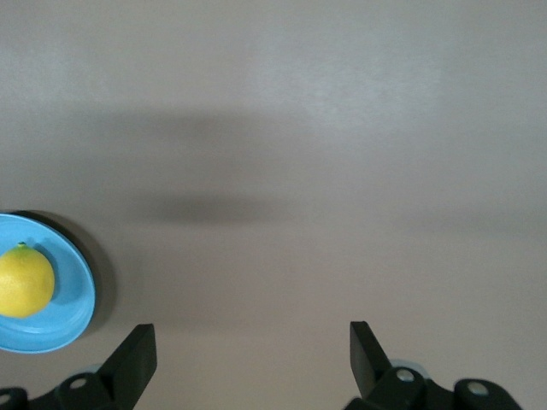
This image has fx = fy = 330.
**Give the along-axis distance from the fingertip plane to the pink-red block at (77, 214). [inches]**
Pink-red block not visible

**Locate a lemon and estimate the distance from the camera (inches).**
(25, 281), 15.2 inches

